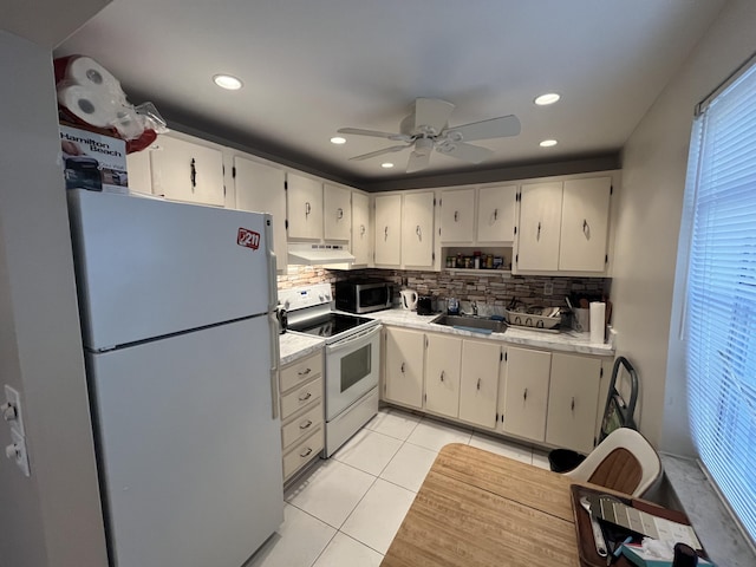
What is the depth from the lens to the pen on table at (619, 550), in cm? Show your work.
Opposite edges: (630, 535), (609, 562)
Real size parallel to the image plane ≈ 9.5 cm
Size in pixels = √((630 − 609)² + (562 − 535)²) = 34 px
Focal length ≈ 300 px
Distance = focal length × real size / size in pixels = 300 × 9.5 / 34 = 83.8 cm
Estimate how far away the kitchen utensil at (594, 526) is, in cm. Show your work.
Opposite edges: (583, 496), (604, 557)
Real size parallel to the image plane ≈ 19.7 cm
Size in pixels = √((604 − 583)² + (557 − 496)²) = 65 px
Distance = focal length × real size / size in pixels = 300 × 19.7 / 65 = 90.9 cm
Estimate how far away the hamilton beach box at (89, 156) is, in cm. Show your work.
Opposite edges: (62, 157), (127, 157)
Real size parallel to the image plane ≈ 22.3 cm
Size in pixels = 127 − 62 = 65 px
Distance = focal length × real size / size in pixels = 300 × 22.3 / 65 = 102.9 cm
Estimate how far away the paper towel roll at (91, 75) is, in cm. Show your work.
Opposite edges: (66, 69), (120, 84)
Real size parallel to the image plane ≈ 19.4 cm
Size in pixels = √((120 − 66)² + (84 − 69)²) = 56 px
Distance = focal length × real size / size in pixels = 300 × 19.4 / 56 = 103.9 cm
